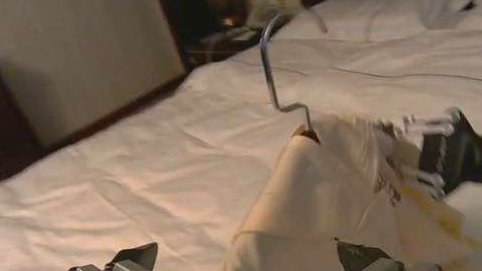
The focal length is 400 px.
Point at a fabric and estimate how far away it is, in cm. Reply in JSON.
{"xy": [398, 14], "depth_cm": 161.0}
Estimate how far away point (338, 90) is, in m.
1.17
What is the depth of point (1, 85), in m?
2.64
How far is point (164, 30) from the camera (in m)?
3.85
